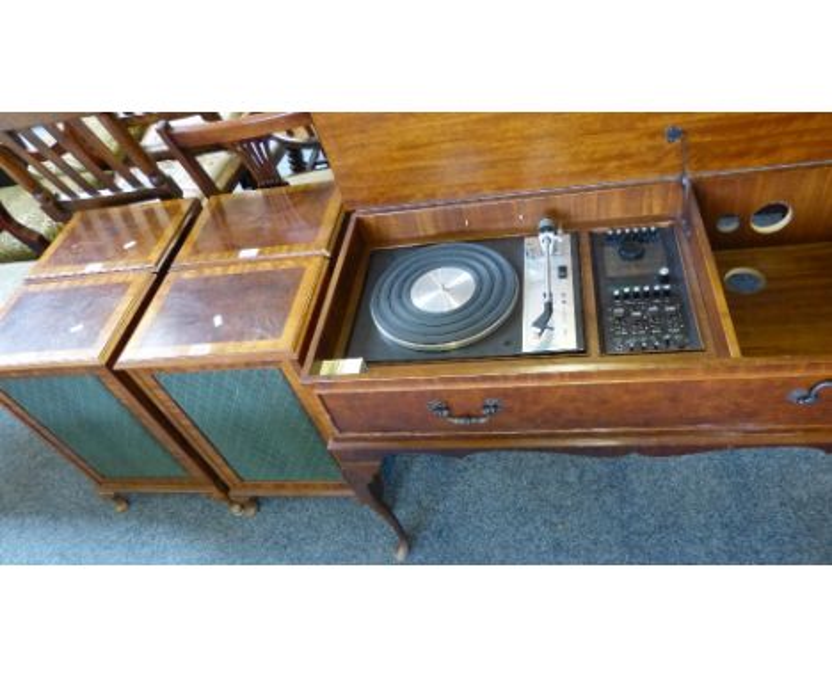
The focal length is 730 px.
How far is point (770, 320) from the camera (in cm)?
131.0
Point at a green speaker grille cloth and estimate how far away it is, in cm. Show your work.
Pixel: (253, 423)
Edge pixels: (159, 374), (340, 479)
Span in the image = √((340 − 159)² + (479 − 374)²) = 209 px
Physical span ≈ 46.8 cm
Depth = focal length × physical span ÷ span in the image = 730 × 46.8 ÷ 209 = 163.5 cm
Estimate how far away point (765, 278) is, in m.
1.373
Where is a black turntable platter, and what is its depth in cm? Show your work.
Pixel: (441, 303)
Edge pixels: (354, 322), (520, 285)
Span in the image = √((520 − 354)² + (322 − 285)²) = 170 px
Physical span ≈ 31.9 cm
Depth = focal length × physical span ÷ span in the image = 730 × 31.9 ÷ 170 = 137.0 cm
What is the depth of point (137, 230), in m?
1.783
